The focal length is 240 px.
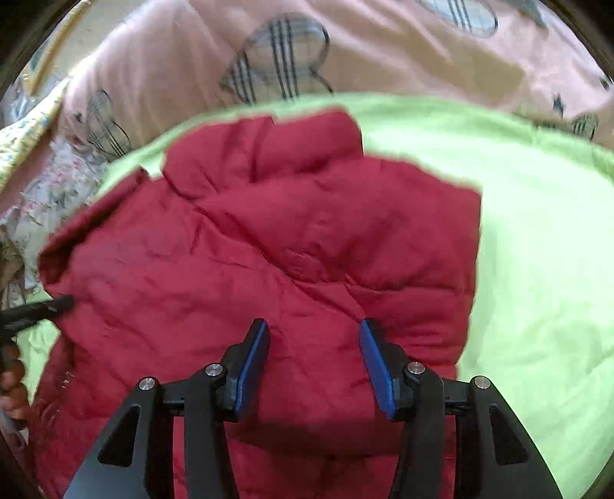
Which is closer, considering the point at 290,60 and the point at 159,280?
the point at 159,280

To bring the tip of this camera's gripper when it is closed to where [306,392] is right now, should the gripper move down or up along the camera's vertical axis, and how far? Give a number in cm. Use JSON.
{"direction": "down", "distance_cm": 2.0}

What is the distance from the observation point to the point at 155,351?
109 millimetres

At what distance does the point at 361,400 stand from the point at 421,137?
0.939ft

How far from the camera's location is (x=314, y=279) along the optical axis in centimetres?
12.8

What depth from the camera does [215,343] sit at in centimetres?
11.3

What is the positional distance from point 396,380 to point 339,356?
40 mm

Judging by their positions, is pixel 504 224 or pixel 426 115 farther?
pixel 426 115

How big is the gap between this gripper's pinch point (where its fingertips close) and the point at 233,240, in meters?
0.075

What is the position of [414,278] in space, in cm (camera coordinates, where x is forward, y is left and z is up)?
(10.5, -4.9, -0.7)

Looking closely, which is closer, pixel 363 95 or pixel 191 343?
pixel 191 343

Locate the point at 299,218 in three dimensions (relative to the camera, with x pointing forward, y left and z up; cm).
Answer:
(13.0, 0.6, 2.4)

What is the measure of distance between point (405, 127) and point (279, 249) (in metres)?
0.255

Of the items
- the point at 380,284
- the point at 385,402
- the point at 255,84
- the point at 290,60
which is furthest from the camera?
the point at 255,84

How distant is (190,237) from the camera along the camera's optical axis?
15.1 cm

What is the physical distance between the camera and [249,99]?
30.6cm

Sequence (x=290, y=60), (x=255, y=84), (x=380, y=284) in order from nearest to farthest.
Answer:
(x=380, y=284), (x=290, y=60), (x=255, y=84)

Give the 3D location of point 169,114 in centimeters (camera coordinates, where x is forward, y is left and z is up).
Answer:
(31.7, 26.4, 27.7)

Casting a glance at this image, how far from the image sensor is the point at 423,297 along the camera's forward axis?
0.102 metres

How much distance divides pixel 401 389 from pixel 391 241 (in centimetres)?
7.1

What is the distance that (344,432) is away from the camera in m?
0.081

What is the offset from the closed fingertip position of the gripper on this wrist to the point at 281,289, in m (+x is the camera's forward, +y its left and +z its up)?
(0.000, 0.018, 0.022)

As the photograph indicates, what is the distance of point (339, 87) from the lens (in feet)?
0.900

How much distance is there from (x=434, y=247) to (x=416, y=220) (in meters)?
0.016

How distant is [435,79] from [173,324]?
41.3 centimetres

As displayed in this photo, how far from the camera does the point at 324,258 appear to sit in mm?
125

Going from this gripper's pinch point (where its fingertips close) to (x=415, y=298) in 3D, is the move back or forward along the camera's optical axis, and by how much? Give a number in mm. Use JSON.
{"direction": "back", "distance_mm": 26}
